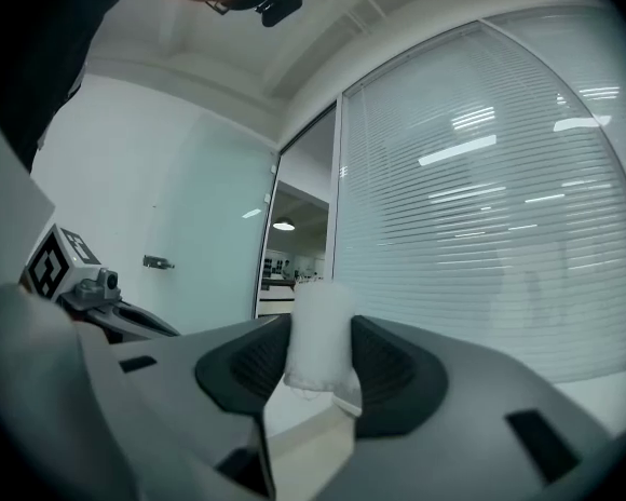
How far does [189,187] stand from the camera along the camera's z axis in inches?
40.16

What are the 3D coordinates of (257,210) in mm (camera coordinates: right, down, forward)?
(-498, -356, 1389)

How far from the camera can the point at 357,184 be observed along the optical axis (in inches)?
25.85

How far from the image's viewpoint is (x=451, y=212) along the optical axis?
1.180 ft

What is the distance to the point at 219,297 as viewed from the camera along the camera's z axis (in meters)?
1.159

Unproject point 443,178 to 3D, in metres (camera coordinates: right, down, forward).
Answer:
(0.391, -0.211, 0.380)

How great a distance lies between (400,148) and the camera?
1.648ft

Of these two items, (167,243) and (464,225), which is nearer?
(464,225)

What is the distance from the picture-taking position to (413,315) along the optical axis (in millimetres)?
410

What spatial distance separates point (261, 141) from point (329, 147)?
2.906 feet

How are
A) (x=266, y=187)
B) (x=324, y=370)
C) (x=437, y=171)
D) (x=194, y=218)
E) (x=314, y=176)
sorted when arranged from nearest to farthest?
(x=324, y=370)
(x=437, y=171)
(x=194, y=218)
(x=266, y=187)
(x=314, y=176)

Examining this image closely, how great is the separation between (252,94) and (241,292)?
7.326ft

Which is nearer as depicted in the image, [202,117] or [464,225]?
[464,225]

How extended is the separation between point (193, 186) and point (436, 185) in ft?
4.831

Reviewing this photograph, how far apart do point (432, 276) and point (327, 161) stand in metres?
2.221

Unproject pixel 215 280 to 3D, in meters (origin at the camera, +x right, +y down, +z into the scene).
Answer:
(-0.746, 0.234, 1.148)

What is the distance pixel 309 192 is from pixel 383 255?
5.510 ft

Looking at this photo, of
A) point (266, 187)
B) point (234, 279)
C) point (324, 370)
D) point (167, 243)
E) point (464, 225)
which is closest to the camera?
point (324, 370)

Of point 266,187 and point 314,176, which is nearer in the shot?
point 266,187

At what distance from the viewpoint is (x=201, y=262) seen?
1086 millimetres

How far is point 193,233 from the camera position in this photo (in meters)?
1.053

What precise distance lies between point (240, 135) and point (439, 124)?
1606 millimetres

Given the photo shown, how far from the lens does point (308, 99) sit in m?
1.223
